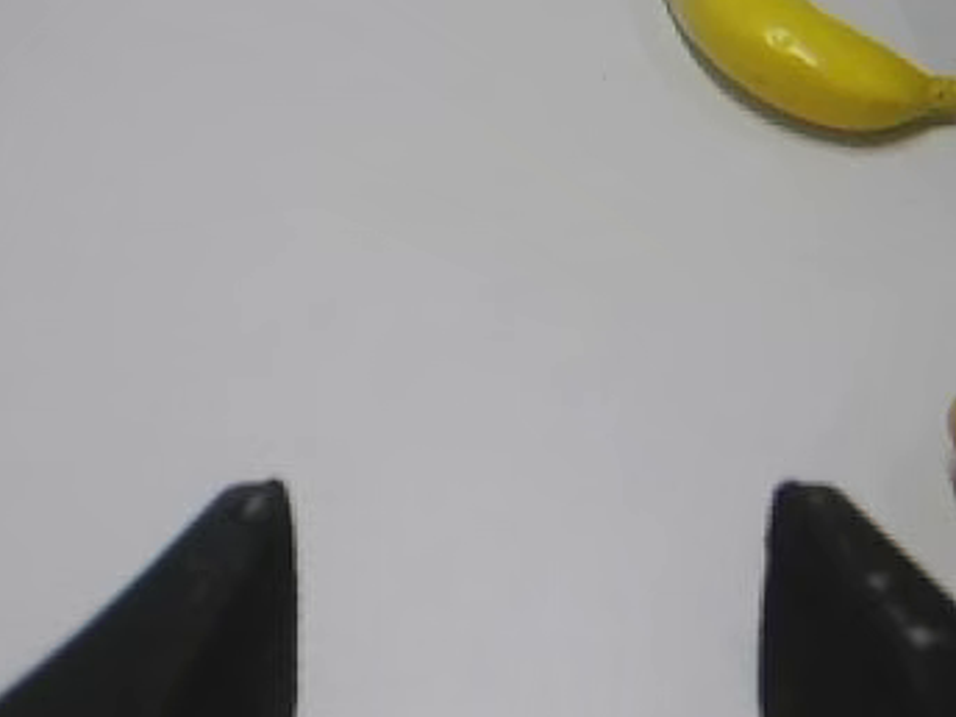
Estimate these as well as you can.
<question>What's the distance between the gripper's fingertips and the banana? Reply in plain English.</question>
<answer>The fingertips are 341 millimeters from the banana.</answer>
